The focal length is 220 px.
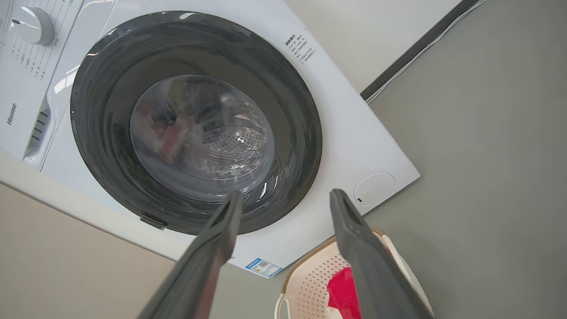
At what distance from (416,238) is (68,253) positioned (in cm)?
175.2

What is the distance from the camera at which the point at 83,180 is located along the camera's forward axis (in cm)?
50.2

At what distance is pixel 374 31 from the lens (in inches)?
33.55

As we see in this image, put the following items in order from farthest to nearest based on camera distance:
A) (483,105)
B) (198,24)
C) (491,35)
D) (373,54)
1. (373,54)
2. (491,35)
3. (483,105)
4. (198,24)

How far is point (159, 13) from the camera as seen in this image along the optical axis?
31.2cm

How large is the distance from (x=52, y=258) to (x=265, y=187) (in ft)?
4.86

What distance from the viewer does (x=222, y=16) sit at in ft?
1.10

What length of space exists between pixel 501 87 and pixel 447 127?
15.7cm

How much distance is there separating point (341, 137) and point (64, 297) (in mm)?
1705

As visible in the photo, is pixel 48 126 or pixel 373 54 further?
pixel 373 54

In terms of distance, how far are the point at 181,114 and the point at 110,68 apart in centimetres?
13.4

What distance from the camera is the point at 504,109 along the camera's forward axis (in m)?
0.52

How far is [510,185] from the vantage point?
1.391 feet

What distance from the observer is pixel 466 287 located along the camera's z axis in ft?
1.28

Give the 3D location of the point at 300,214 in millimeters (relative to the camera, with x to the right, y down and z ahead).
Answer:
(45, 100, 601)

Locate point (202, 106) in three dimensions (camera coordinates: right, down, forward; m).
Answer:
(-0.167, -0.146, 0.445)

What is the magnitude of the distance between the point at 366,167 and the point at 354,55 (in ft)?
2.00

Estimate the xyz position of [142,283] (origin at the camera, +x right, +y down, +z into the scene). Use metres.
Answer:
(-0.922, 0.686, 1.397)

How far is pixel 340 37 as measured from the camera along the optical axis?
0.85m

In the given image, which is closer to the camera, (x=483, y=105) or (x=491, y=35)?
(x=483, y=105)

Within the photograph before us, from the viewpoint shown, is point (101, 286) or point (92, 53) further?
point (101, 286)

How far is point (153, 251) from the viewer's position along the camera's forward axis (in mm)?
1559

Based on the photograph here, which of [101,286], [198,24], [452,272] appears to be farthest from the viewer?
[101,286]
